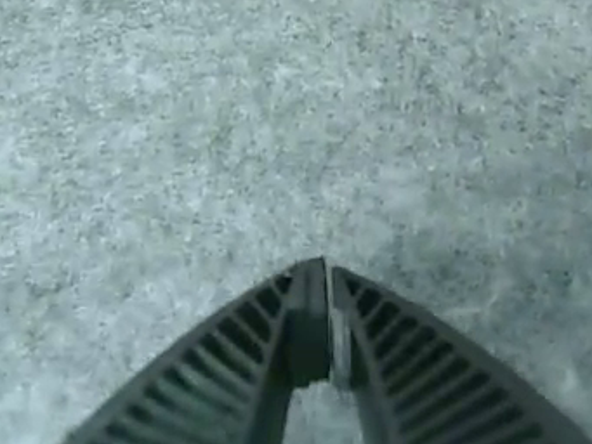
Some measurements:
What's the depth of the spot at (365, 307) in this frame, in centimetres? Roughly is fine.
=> 12
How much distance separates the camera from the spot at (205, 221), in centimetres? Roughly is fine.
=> 19
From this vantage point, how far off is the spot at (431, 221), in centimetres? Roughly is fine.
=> 19
